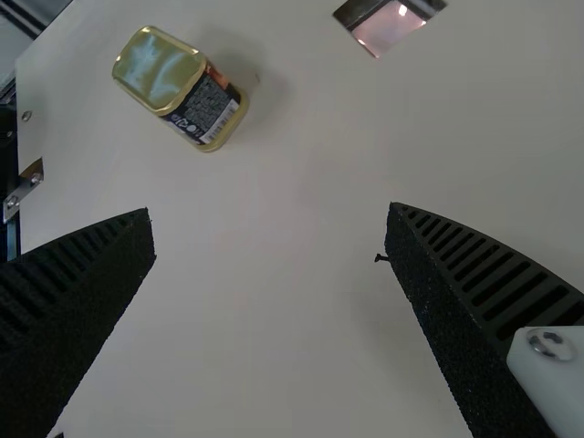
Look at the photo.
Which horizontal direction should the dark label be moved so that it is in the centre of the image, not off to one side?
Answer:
right
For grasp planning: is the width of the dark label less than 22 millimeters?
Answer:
No
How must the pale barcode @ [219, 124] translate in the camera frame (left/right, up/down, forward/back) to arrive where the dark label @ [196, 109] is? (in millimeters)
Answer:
left: 11 / up: 5 / back: 20
